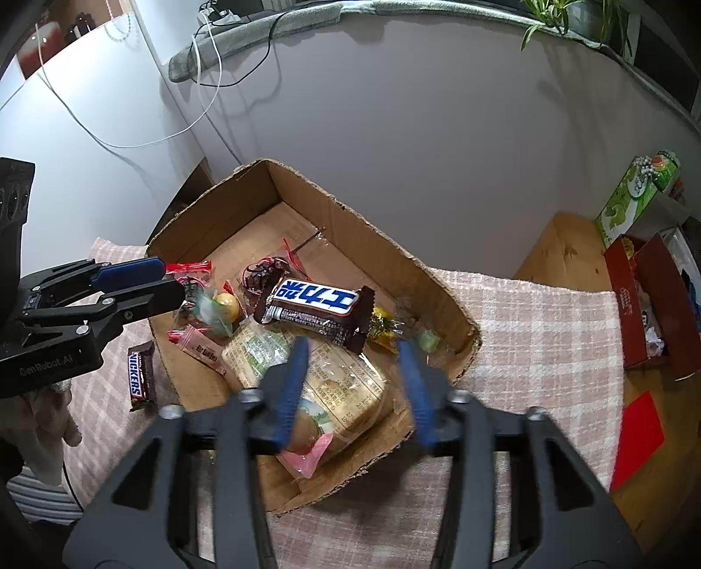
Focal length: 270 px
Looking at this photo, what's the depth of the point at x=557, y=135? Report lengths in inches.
Depth: 14.7 inches.
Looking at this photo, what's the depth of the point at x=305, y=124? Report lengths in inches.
Depth: 20.6 inches.
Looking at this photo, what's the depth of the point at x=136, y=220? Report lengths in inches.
Depth: 18.4 inches.
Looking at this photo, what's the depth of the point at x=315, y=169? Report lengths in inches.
Depth: 25.0 inches.
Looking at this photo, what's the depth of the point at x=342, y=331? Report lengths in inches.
Depth: 6.0 inches.
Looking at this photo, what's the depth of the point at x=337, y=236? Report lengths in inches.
Depth: 9.2 inches.
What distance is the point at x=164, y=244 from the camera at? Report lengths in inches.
8.9 inches.
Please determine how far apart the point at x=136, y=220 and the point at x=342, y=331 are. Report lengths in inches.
My estimate is 23.8 inches.
